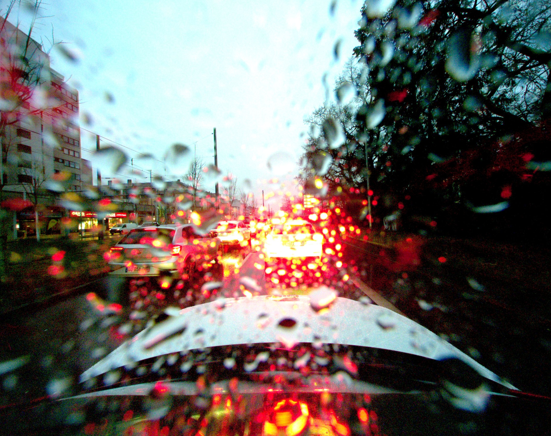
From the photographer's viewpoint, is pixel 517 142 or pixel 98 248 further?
pixel 98 248

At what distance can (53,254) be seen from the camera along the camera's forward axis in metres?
9.88

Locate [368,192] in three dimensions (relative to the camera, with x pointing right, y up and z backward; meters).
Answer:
(6.19, 1.68, -14.24)

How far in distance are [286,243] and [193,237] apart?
2515 mm

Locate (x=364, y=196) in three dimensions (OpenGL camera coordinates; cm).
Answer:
(603, 140, -1467)

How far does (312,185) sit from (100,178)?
81.8ft

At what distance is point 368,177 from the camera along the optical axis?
14.2 meters

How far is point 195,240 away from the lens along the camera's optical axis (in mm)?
5502

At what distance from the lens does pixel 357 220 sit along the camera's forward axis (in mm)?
16915

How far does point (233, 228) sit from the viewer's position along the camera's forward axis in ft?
35.3

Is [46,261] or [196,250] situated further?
[46,261]

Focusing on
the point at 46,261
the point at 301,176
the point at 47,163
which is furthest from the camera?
the point at 47,163

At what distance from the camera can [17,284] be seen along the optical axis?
14.7 ft

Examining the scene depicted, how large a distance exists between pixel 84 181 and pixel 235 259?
7501 centimetres

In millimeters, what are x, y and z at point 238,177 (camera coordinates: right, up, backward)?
(-4861, 4671, -24756)

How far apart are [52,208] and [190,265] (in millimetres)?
49309

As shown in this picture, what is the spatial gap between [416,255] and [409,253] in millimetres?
297

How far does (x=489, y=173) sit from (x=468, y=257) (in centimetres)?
276

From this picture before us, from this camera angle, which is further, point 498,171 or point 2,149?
point 498,171

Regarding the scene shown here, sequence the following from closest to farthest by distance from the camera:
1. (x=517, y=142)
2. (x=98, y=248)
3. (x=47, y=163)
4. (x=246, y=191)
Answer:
1. (x=517, y=142)
2. (x=98, y=248)
3. (x=246, y=191)
4. (x=47, y=163)

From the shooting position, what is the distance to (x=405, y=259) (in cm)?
765

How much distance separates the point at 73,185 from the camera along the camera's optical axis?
161ft

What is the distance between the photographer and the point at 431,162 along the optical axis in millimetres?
8266
